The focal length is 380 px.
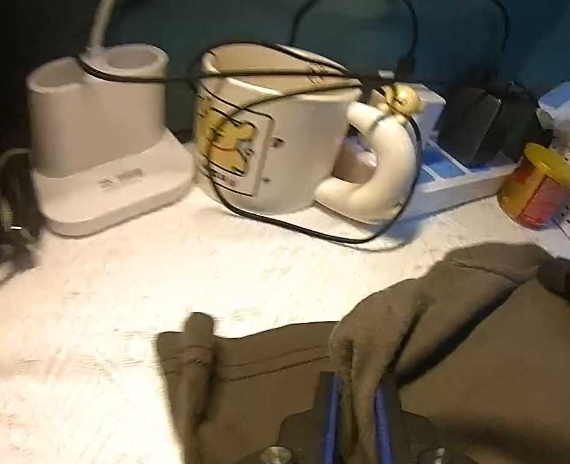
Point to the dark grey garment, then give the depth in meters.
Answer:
(512,374), 0.121 meters

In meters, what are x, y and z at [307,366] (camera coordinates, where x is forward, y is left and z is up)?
(0.139, -0.008, -0.052)

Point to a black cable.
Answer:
(276, 74)

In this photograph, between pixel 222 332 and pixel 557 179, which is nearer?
pixel 222 332

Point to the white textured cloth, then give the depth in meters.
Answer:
(83, 325), 0.150 meters

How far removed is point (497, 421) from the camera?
0.339 ft

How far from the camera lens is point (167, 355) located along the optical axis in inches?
5.63

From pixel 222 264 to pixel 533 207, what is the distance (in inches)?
10.12

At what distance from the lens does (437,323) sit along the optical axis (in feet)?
0.453

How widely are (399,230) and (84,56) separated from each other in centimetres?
23.5

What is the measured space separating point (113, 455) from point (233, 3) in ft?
0.835

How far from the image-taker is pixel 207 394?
125 millimetres

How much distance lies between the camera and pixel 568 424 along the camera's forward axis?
100mm

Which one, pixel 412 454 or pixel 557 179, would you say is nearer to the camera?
pixel 412 454

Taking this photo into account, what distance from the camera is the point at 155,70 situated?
0.198 metres

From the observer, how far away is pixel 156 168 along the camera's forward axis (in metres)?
0.222

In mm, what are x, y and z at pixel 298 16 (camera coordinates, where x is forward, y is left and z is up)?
(229, -2, 148)

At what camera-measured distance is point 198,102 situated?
0.205 meters

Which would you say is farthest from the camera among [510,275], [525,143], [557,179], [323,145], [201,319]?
[525,143]

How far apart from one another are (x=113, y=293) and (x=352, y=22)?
21.6 cm
